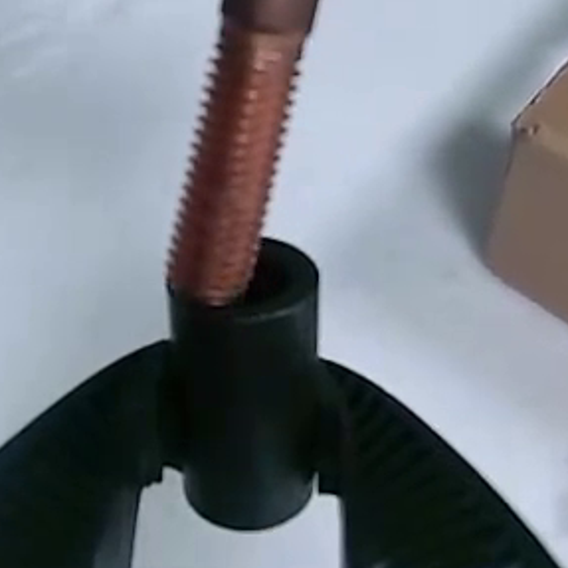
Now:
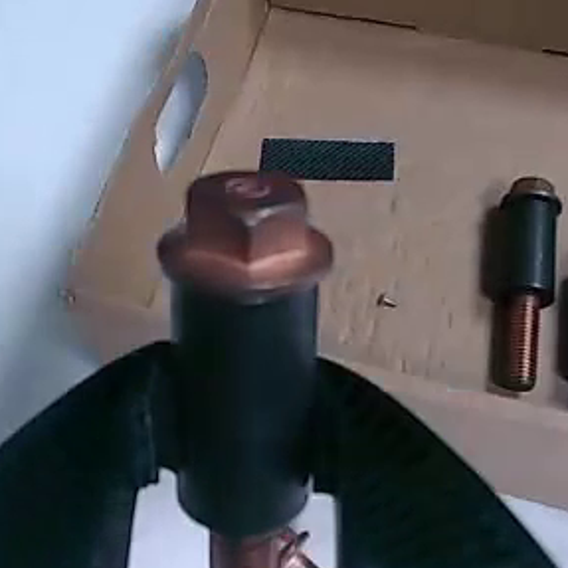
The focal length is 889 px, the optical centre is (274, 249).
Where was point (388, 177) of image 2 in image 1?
out of view
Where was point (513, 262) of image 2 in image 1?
out of view
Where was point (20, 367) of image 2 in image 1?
[391, 216]
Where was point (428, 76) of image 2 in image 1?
out of view
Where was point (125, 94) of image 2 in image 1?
[566, 0]
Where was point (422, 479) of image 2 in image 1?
on the gripper
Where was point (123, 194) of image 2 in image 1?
out of view
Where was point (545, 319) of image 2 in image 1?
out of view
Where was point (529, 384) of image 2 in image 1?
out of view
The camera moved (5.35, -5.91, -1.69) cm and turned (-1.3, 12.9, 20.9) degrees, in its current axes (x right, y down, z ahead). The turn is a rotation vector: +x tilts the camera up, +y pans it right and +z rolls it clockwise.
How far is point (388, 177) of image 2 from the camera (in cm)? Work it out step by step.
In image 1: out of view, so can't triangulate
Depth ≈ 33.8 cm
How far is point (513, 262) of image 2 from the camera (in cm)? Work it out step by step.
In image 1: out of view, so can't triangulate
Depth ≈ 30.1 cm
